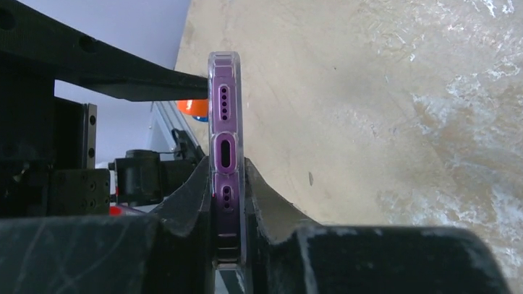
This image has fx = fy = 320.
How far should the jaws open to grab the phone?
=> About 0.5 inches
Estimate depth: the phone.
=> About 4.2 inches
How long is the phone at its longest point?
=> About 2.9 inches
